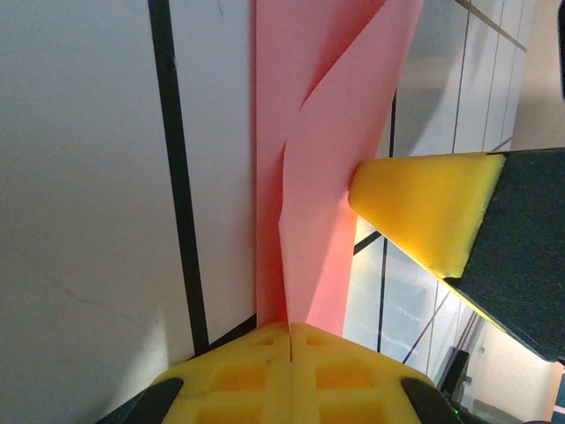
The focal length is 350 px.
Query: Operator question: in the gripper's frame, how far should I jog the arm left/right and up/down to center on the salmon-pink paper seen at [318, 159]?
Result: right by 9 millimeters, then up by 43 millimeters
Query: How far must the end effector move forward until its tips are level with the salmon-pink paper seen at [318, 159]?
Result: 24 millimeters
